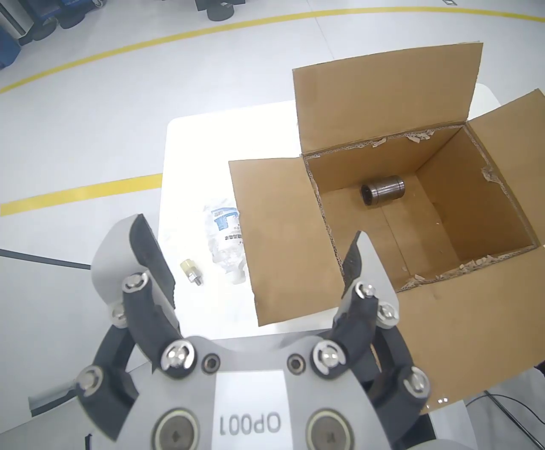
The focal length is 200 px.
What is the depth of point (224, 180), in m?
0.52
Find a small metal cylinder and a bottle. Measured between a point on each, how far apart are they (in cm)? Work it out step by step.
Small metal cylinder: pixel (390, 188), depth ≈ 41.2 cm
Bottle: pixel (222, 224), depth ≈ 41.9 cm
Offset across the image ≈ 35.5 cm
Depth offset = 41.9 - 41.2 = 0.7 cm
Distance = √(offset across the image² + depth offset²) = √(35.5² + 0.7²) = 35.5 cm
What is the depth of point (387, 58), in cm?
26.9
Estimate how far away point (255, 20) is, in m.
1.75
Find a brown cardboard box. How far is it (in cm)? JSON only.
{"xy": [458, 247], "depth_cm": 39.7}
